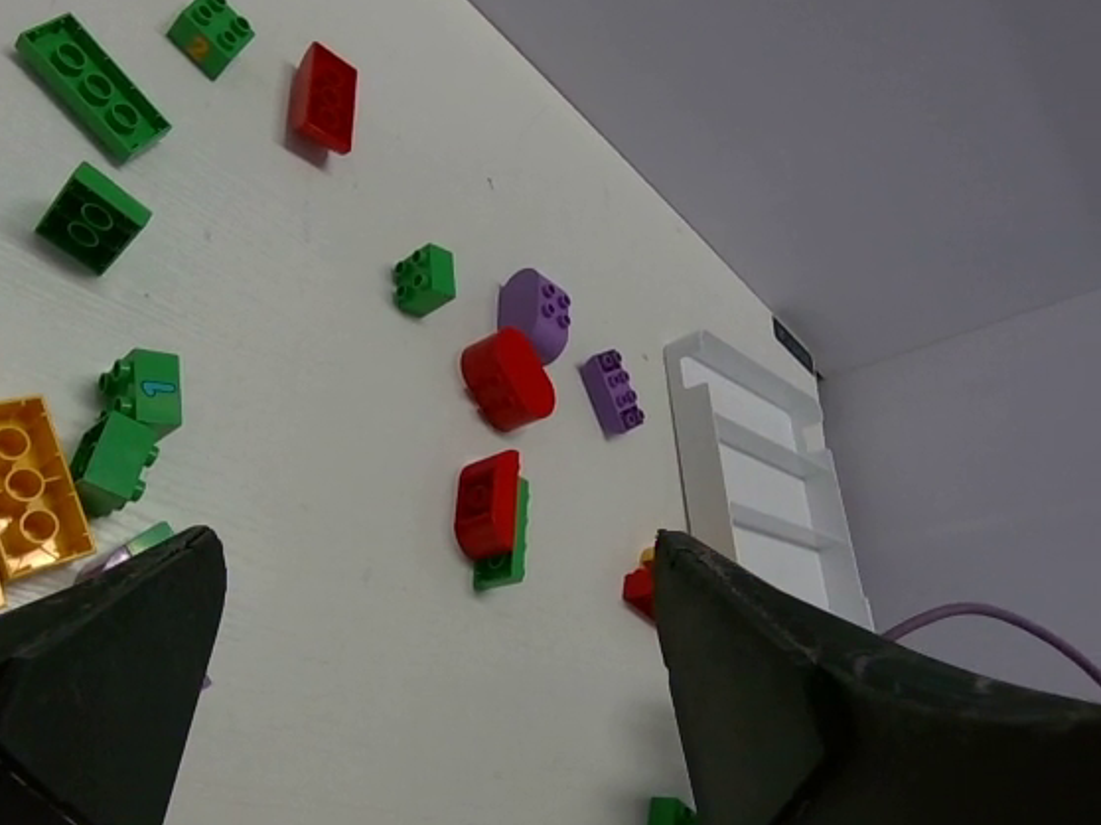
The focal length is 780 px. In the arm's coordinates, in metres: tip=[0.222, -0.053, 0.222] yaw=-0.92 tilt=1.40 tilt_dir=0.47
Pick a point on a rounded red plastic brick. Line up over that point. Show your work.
Rounded red plastic brick: pixel (506, 377)
Where the gripper would land: (41, 672)
Offset right in the image ~ 0.214 m
Offset up in the image ~ 0.202 m
Image right, in the arm's axes = (cos(yaw), sin(yaw)) = (cos(-0.92), sin(-0.92)) = (0.606, -0.796)
Image up, in the arm's axes = (-sin(yaw), cos(yaw)) = (0.796, 0.606)
Move = offset right * image right + offset up * image up = 0.214 * (0.606, -0.796) + 0.202 * (0.796, 0.606) = (0.290, -0.048) m
Goal = tip + move = (0.222, -0.053) + (0.290, -0.048) = (0.512, -0.101) m
Length of the move = sqrt(0.290**2 + (-0.048)**2) = 0.294 m
Lined up already (within 0.02 m)? 0.294 >= 0.02, so no
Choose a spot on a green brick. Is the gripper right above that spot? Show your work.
Green brick: pixel (58, 48)
Where the gripper would land: (41, 672)
Offset right in the image ~ -0.061 m (measured parallel to the ground, though from here the point appears right of the landing spot)
Offset up in the image ~ 0.265 m
Image right, in the arm's axes = (cos(yaw), sin(yaw)) = (cos(-0.92), sin(-0.92)) = (0.606, -0.796)
Image up, in the arm's axes = (-sin(yaw), cos(yaw)) = (0.796, 0.606)
Move = offset right * image right + offset up * image up = -0.061 * (0.606, -0.796) + 0.265 * (0.796, 0.606) = (0.174, 0.209) m
Goal = tip + move = (0.222, -0.053) + (0.174, 0.209) = (0.396, 0.156) m
Length of the move = sqrt(0.174**2 + 0.209**2) = 0.272 m
Lined up (within 0.02 m)? 0.272 >= 0.02, so no
